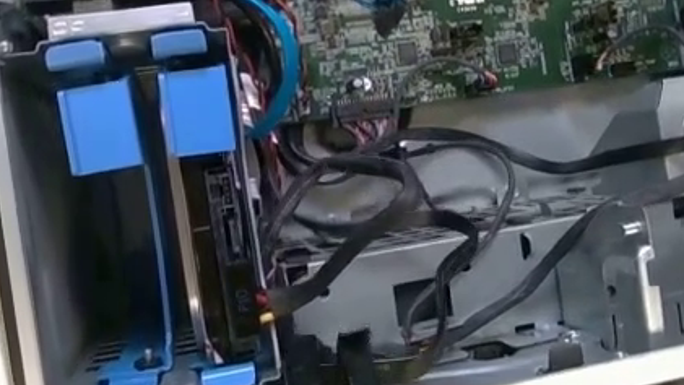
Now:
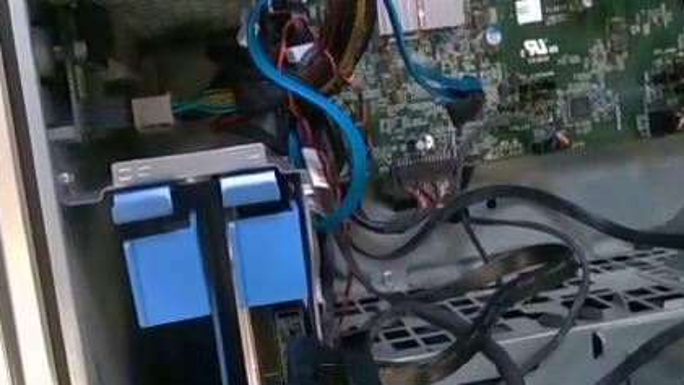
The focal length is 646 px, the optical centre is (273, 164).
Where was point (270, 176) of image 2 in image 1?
[198, 32]
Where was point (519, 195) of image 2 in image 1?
[455, 139]
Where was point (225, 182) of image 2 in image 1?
[155, 38]
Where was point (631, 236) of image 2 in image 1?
[558, 168]
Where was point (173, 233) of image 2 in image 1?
[105, 84]
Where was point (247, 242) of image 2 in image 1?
[176, 94]
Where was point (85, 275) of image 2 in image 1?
[21, 130]
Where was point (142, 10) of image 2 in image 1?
out of view
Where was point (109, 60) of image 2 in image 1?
out of view
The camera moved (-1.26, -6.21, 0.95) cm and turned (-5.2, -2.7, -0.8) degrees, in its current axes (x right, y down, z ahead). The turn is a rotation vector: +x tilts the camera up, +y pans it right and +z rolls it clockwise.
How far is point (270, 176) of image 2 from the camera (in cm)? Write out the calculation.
Match in image 1: (198, 32)
Lens distortion: small
With the camera's turn undone = (198, 32) rotated by (5.2, 2.7, 0.8) degrees = (230, -31)
Parallax in y = -31 − 176 = -207 px
Pixels from centre = -31 − 164 = -195 px
Depth = (focal length × move down − pixels from centre × move ahead) ÷ parallax = (646 × (-6.21) − (-195) × 0.95) ÷ (-207) = (-4011.66 − (-185.25)) ÷ (-207) = -3826.41 ÷ (-207) = 18.5 cm
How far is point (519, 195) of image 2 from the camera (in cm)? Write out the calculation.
Match in image 1: (455, 139)
Lens distortion: small
With the camera's turn undone = (455, 139) rotated by (5.2, 2.7, 0.8) degrees = (491, 82)
Parallax in y = 82 − 195 = -113 px
Pixels from centre = 82 − 164 = -82 px
Depth = (focal length × move down − pixels from centre × move ahead) ÷ parallax = (646 × (-6.21) − (-82) × 0.95) ÷ (-113) = (-4011.66 − (-77.9)) ÷ (-113) = -3933.76 ÷ (-113) = 34.8 cm
